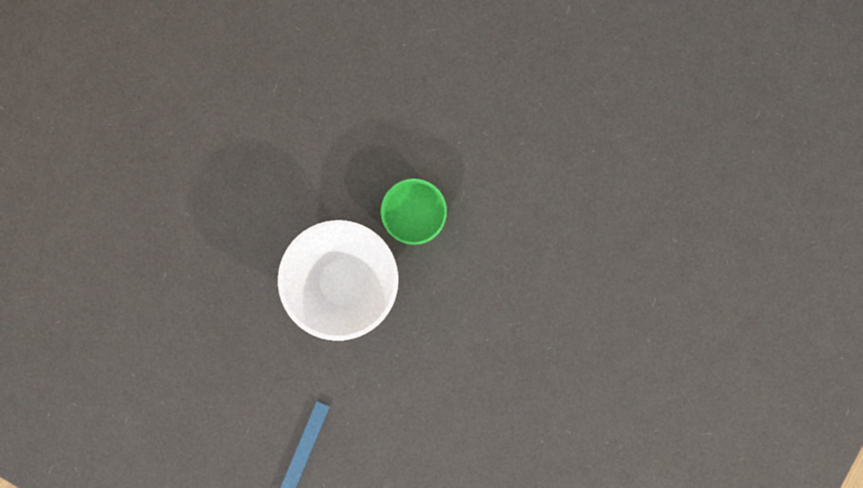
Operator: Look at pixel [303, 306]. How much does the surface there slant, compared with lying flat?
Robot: approx. 59 deg
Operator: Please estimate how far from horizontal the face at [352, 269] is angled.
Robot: approx. 1 deg
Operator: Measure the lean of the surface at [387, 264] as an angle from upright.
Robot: approx. 30 deg
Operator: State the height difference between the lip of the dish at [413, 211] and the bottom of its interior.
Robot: approx. 2 cm
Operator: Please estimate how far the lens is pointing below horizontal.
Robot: approx. 86 deg
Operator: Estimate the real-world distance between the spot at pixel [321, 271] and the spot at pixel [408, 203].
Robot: approx. 11 cm
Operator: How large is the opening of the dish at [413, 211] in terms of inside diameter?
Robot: approx. 6 cm
